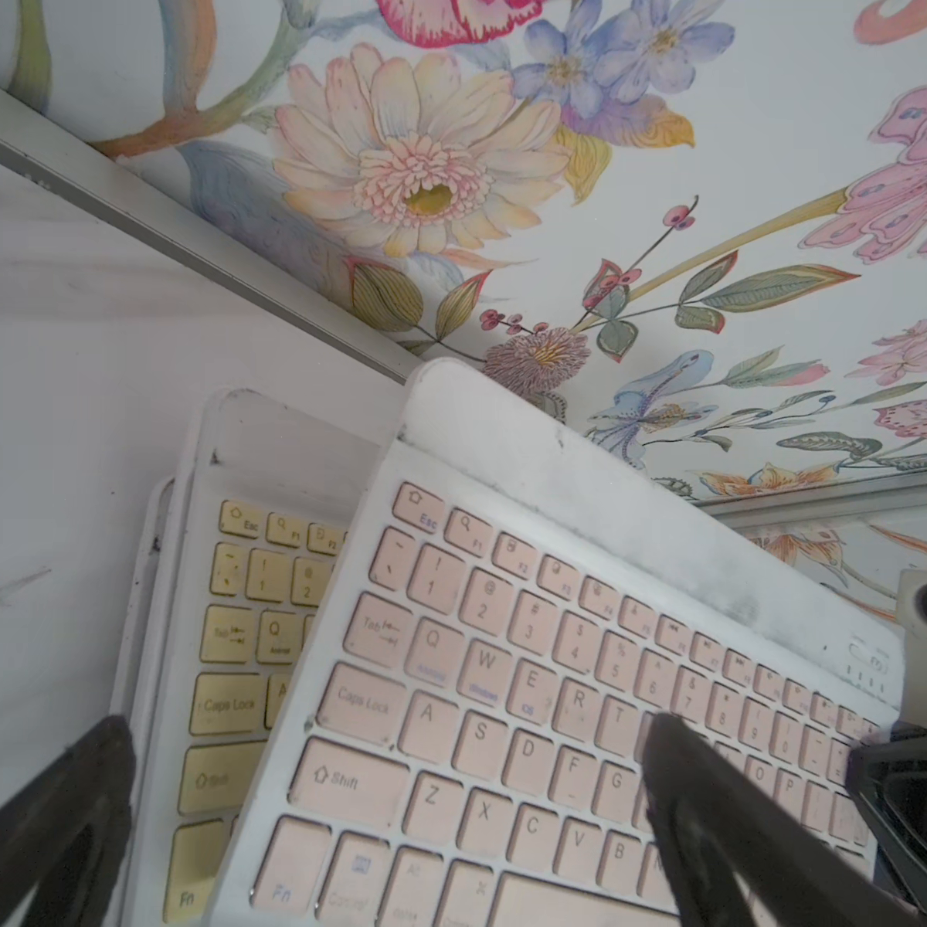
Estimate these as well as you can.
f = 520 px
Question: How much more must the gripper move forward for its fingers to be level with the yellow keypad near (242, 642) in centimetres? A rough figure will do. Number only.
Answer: 5

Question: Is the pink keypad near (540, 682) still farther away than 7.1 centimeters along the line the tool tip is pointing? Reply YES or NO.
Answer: NO

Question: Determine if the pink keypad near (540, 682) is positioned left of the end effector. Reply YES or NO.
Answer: NO

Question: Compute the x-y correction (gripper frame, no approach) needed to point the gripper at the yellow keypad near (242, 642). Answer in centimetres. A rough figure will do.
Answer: left 4 and down 3

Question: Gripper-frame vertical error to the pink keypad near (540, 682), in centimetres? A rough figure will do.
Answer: down 3

